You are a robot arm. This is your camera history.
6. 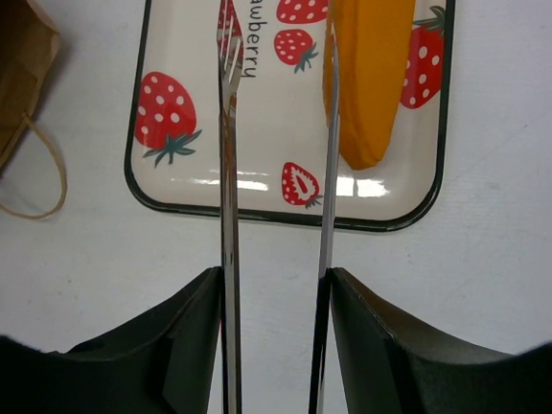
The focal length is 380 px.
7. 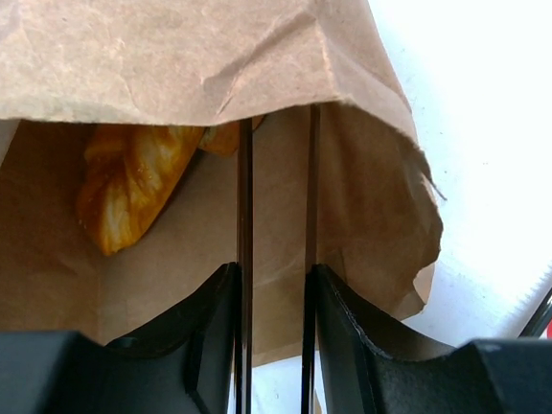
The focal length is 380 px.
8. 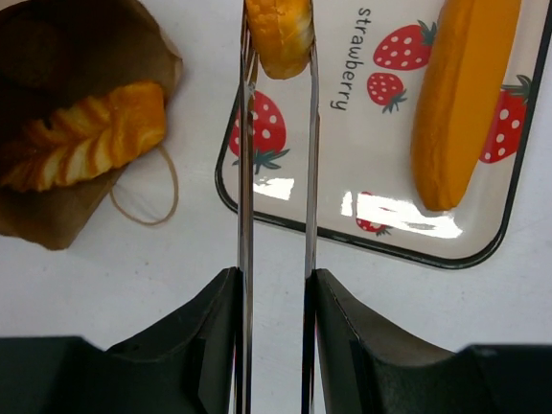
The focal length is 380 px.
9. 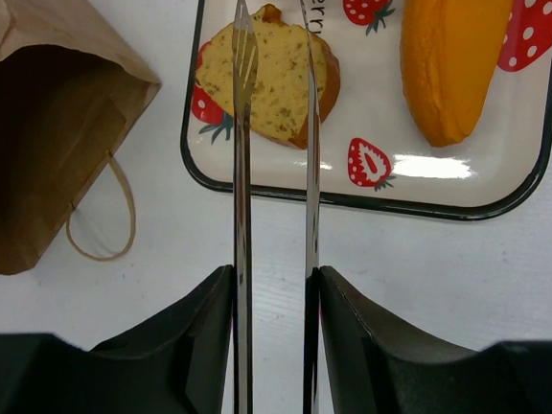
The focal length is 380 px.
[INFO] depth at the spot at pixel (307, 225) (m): 0.29
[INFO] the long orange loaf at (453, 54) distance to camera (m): 0.21
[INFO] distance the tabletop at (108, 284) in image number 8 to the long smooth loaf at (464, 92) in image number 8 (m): 0.39
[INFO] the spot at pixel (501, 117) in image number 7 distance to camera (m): 0.21
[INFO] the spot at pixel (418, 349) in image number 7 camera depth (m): 0.07
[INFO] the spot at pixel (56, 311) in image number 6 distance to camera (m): 0.36
